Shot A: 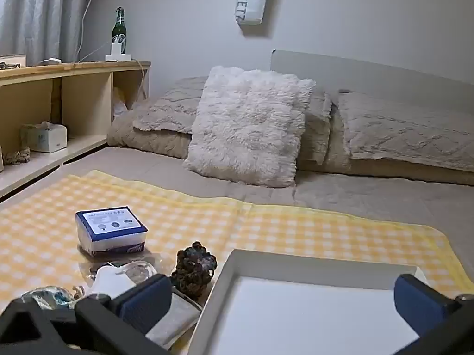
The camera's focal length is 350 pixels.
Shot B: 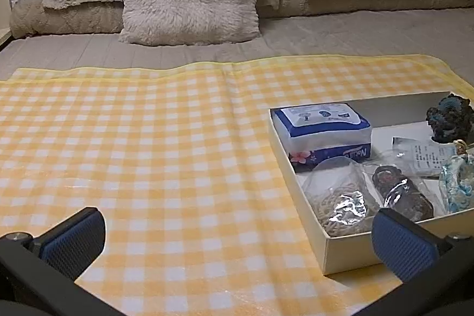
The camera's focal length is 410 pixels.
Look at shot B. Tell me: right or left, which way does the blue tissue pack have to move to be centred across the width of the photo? left
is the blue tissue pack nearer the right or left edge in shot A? left
